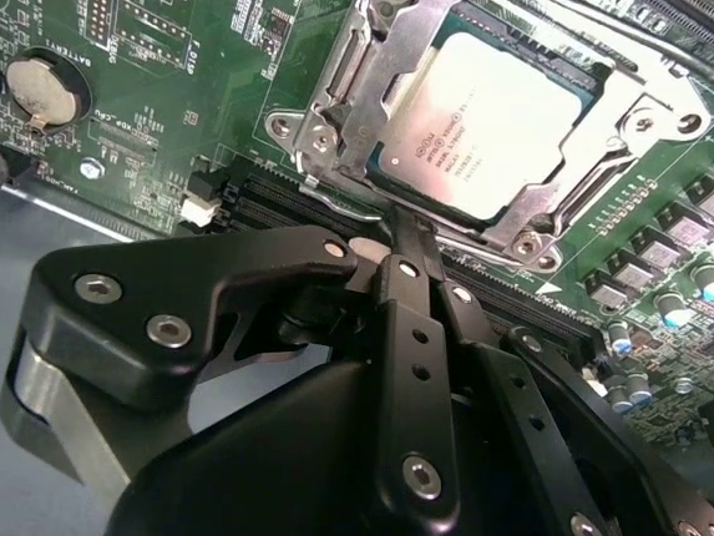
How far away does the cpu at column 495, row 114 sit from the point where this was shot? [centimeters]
Looks like 12.4 cm.
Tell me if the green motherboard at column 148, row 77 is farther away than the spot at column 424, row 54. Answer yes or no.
yes
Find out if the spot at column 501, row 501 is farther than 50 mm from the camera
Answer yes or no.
yes
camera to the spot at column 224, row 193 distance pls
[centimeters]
The camera is 14.7 cm from the spot at column 224, row 193.
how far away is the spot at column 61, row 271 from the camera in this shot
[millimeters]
73 mm or so.
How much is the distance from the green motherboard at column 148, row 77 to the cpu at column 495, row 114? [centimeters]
About 9.9 cm, straight-line.
